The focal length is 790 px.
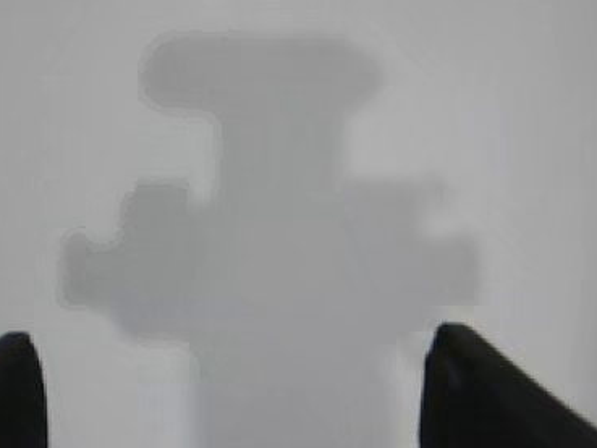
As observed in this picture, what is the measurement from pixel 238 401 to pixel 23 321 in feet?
0.255

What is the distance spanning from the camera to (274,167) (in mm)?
268

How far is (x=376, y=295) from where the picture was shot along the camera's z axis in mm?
269

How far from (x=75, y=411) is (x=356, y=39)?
157mm

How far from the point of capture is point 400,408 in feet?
0.881

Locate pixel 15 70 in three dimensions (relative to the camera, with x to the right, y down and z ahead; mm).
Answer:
(-96, -52, 264)

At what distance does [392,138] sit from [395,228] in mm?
30

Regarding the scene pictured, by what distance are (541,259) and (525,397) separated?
0.595 ft

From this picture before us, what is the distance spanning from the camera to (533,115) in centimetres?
27.1

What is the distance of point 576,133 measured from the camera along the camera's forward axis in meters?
0.271

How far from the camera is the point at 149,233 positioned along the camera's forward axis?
266mm

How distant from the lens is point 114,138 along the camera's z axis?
0.871ft

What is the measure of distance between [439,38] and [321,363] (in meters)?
0.116

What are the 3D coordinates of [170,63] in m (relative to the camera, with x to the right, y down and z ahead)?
(-0.043, -0.054, 0.266)

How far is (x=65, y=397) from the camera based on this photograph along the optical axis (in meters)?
0.264

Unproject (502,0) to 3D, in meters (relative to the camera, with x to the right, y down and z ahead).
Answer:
(0.067, -0.074, 0.271)

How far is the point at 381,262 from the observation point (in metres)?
0.269

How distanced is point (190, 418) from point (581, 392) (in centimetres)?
13.0
